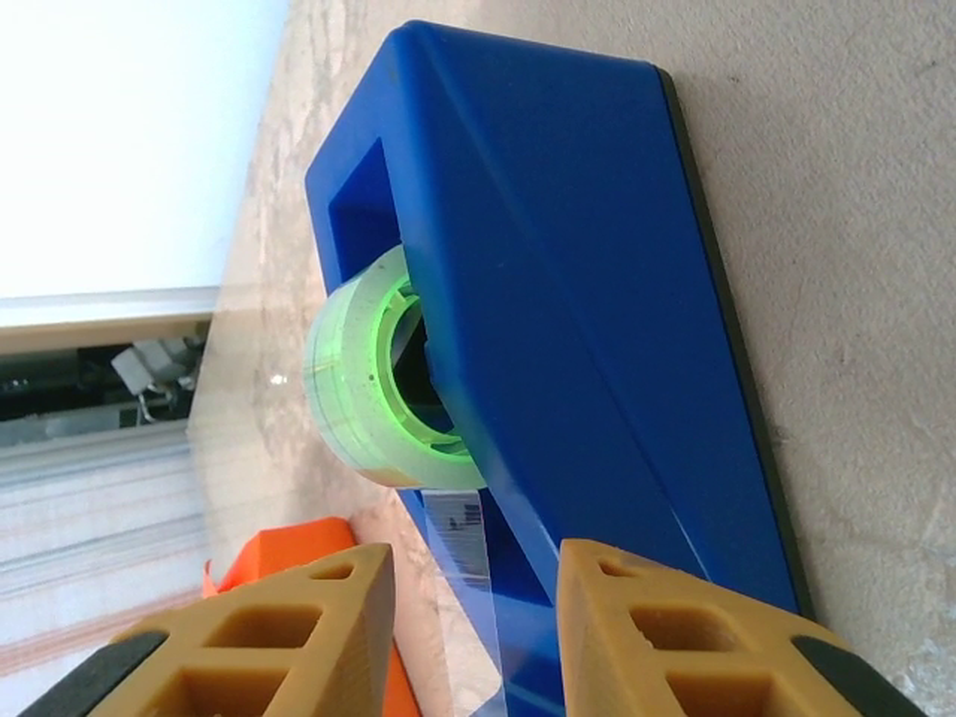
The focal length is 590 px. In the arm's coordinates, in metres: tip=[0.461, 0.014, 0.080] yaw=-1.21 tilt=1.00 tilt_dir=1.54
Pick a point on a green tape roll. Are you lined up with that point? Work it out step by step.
Green tape roll: pixel (369, 320)
Where the gripper would land if lowered straight down: (521, 552)
Gap right in the picture ≈ -0.017 m
Gap up in the picture ≈ 0.038 m
Picture right, in the arm's axes = (cos(yaw), sin(yaw)) = (cos(-1.21), sin(-1.21)) = (0.353, -0.936)
Picture up, in the arm's axes = (-sin(yaw), cos(yaw)) = (0.936, 0.353)
Move = gap right × picture right + gap up × picture up = -0.017 × (0.353, -0.936) + 0.038 × (0.936, 0.353) = (0.030, 0.029) m
Target = tip + move = (0.461, 0.014) + (0.030, 0.029) = (0.491, 0.043) m
Length of the move = √(0.030² + 0.029²) = 0.042 m
Lined up (within 0.02 m)? 0.042 ≥ 0.02, so no
